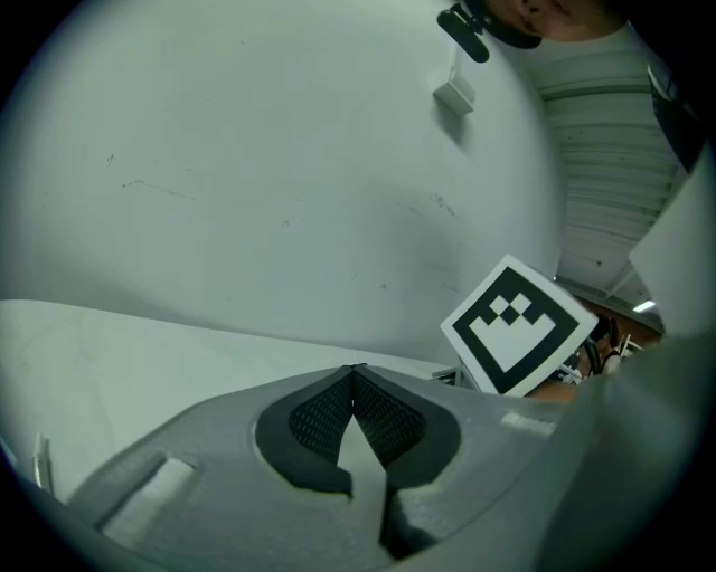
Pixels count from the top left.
Relative to the camera, the wall located at (280, 168) sits at a depth of 18.6 centimeters.
Relative to the camera, pixel (392, 419) sits at a depth of 6.7 centimeters.
Relative to the camera, pixel (426, 384) sits at a depth of 7.5 centimeters.
